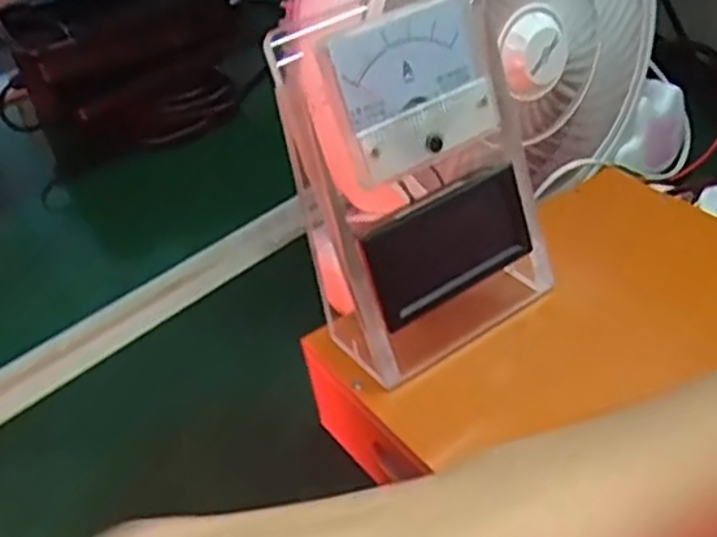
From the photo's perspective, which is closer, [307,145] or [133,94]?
[307,145]

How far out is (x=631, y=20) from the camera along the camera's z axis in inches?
16.97

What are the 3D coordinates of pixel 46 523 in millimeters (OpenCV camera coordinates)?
(-143, 117, 371)

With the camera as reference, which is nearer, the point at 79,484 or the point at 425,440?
the point at 425,440

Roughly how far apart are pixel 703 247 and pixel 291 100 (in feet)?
0.755

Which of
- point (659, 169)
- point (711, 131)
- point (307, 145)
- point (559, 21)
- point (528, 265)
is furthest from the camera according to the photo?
point (711, 131)

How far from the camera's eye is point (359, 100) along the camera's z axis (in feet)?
0.929

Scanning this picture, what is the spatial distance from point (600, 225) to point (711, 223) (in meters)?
0.056

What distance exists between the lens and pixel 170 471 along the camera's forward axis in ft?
1.255

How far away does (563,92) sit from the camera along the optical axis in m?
0.417

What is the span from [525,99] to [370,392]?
18.0 cm

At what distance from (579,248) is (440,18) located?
18.7 centimetres

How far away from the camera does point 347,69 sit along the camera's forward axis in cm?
27.8

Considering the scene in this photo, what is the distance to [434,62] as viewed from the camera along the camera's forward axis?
0.295m

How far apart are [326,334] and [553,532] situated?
0.212m

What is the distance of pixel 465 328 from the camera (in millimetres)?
365

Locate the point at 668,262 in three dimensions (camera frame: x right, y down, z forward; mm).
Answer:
(161, -3, 404)

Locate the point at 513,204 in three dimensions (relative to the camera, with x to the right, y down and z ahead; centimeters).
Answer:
(6.6, -2.7, 33.5)

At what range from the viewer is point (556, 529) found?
145mm

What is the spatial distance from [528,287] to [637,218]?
9.0 centimetres

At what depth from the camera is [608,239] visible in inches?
16.59

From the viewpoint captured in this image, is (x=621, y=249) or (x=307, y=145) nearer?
(x=307, y=145)

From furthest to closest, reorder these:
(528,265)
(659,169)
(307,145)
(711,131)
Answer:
(711,131) → (659,169) → (528,265) → (307,145)
